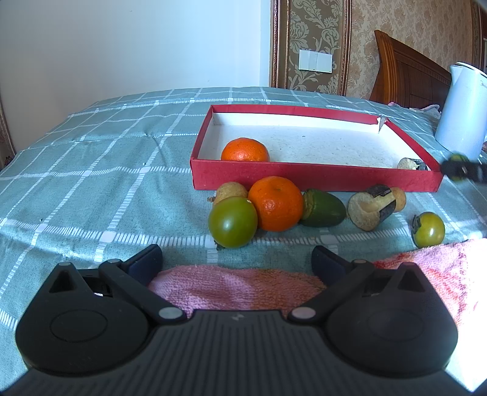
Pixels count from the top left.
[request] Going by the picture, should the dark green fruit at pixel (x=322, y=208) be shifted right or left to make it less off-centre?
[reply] Left
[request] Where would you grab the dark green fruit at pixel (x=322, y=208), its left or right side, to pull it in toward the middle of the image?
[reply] Left
